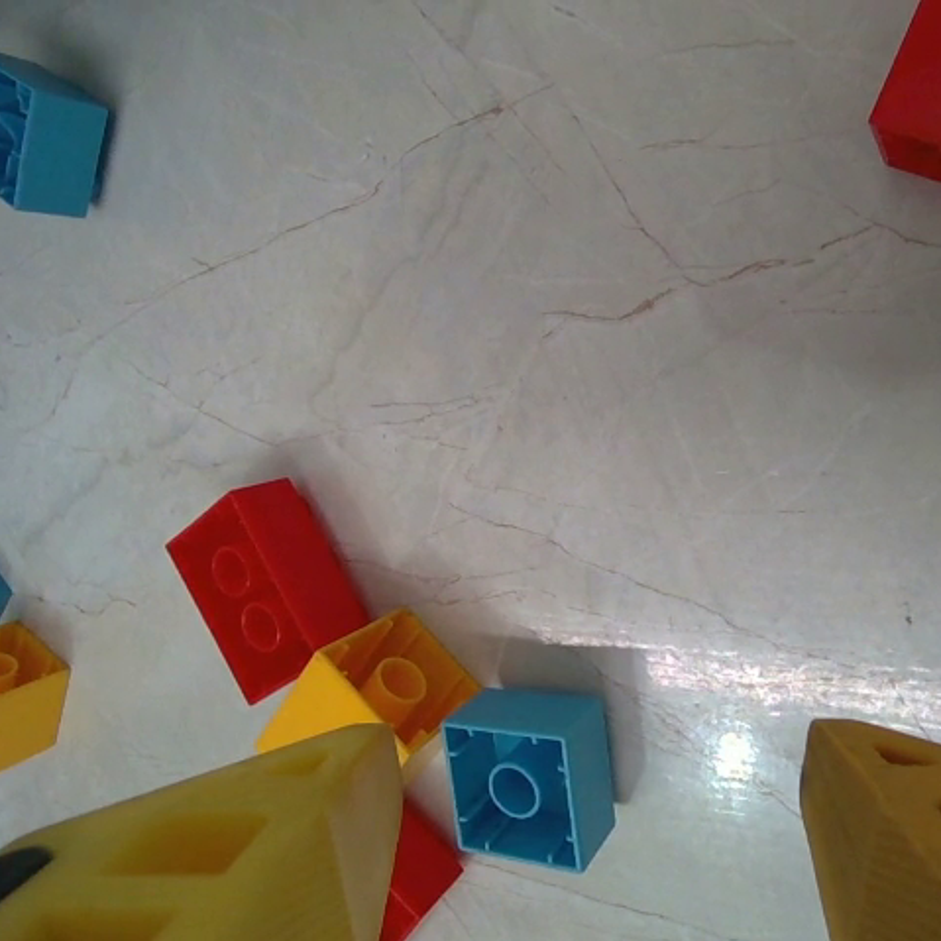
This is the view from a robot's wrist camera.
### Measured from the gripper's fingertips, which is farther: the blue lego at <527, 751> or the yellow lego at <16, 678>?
The yellow lego

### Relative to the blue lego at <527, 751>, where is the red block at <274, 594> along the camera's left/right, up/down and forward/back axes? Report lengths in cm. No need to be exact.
Left: 6 cm / up: 3 cm / forward: 2 cm

